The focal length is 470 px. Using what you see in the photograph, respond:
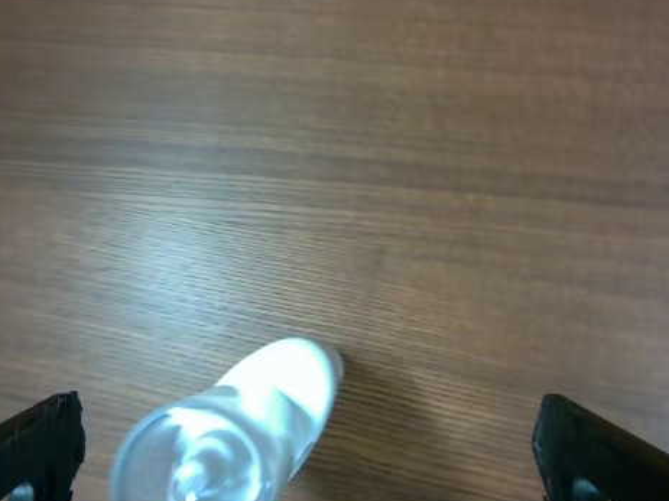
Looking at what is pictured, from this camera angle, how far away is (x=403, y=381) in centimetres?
21.7

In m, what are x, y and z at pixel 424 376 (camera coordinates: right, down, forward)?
(0.041, 0.058, 0.217)

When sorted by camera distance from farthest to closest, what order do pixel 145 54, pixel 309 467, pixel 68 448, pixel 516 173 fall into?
pixel 145 54 > pixel 516 173 > pixel 309 467 > pixel 68 448

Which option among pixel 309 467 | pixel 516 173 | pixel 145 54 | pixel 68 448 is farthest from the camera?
pixel 145 54

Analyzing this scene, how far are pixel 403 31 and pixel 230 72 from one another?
97mm

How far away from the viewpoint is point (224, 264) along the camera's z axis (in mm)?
232

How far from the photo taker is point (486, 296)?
0.223 meters

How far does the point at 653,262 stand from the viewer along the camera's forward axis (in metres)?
0.222

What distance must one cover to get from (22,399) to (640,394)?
29.0 centimetres

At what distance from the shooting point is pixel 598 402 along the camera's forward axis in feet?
0.692

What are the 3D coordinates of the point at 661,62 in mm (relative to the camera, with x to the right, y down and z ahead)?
(165, -95, 243)

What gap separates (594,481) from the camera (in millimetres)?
78

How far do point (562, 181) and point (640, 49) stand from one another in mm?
83

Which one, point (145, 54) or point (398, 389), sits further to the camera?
point (145, 54)

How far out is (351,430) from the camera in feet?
0.700

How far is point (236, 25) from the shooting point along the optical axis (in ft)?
0.858

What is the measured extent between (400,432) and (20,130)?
0.850 feet

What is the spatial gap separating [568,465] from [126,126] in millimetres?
252

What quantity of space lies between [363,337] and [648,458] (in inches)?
6.18

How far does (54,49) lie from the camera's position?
26.5 cm

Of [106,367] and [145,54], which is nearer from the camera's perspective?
[106,367]

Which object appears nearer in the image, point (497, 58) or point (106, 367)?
point (106, 367)

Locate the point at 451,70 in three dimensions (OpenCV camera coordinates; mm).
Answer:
(61, -95, 249)
